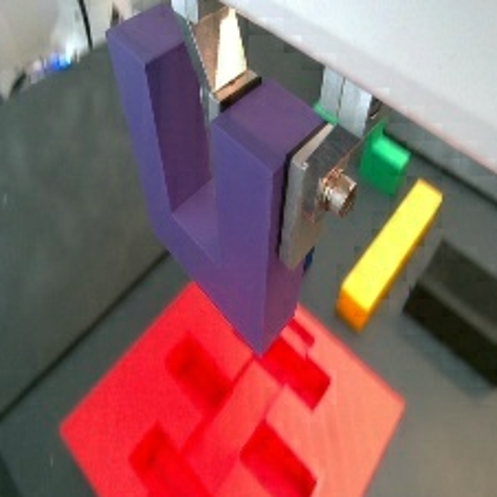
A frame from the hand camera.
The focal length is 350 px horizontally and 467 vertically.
> If you stretched a string from the green block located at x=383, y=163 straight to the yellow bar located at x=361, y=293, how long would it be?
194mm
> Can you tell how far the yellow bar located at x=361, y=293 is from the camera?
403mm
> What's the biggest dimension of the yellow bar located at x=361, y=293?
209mm
